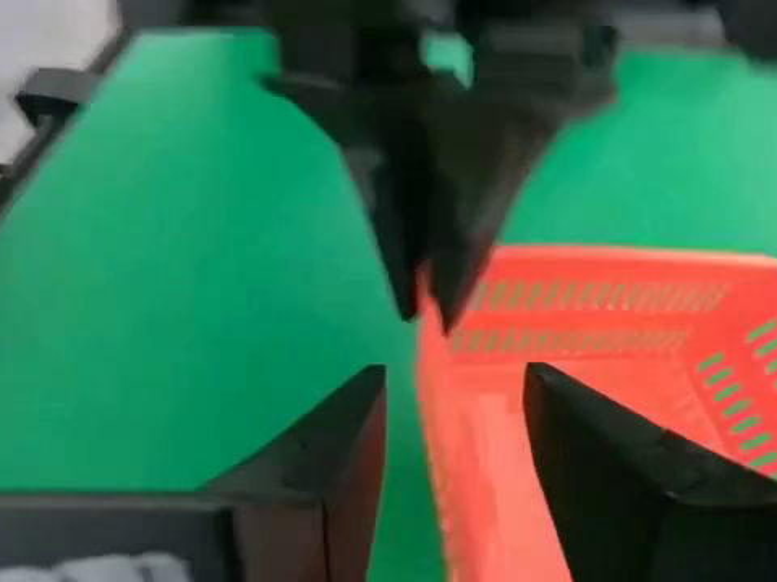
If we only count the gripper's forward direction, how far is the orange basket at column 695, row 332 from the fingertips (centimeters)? 10.1 centimeters
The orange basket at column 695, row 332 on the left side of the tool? no
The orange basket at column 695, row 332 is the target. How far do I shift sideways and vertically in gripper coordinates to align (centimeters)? right 10.8 centimeters, then down 3.4 centimeters
